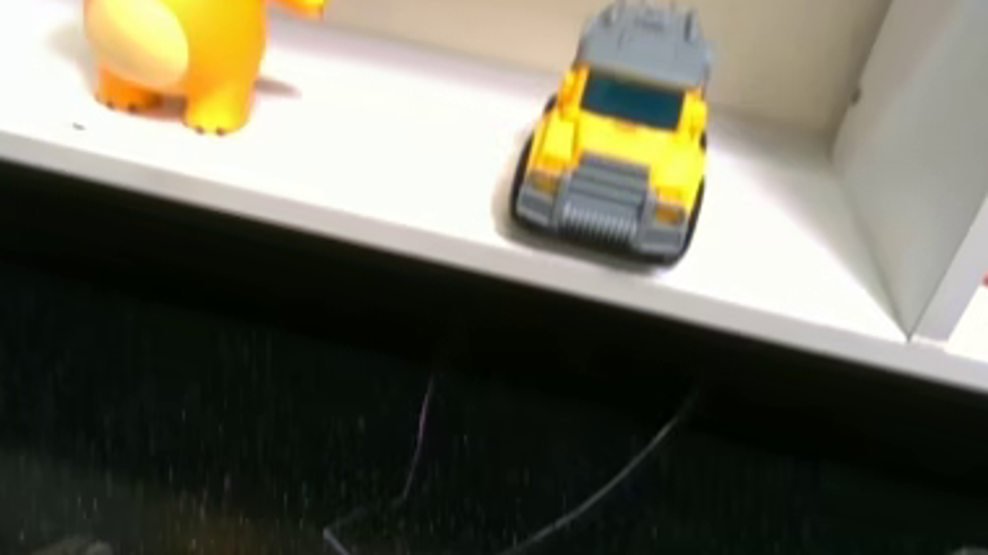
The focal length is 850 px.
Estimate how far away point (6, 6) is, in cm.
40.6
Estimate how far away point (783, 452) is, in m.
0.373
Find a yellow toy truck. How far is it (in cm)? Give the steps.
Location: (608, 186)
Edges: (549, 104), (705, 146)
Size in the image = √((705 − 549)² + (146 − 104)²) = 162 px
Actual size ≈ 5.3 cm
Depth = focal length × actual size / size in the image = 850 × 5.3 / 162 = 27.8 cm
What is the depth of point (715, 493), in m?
0.344
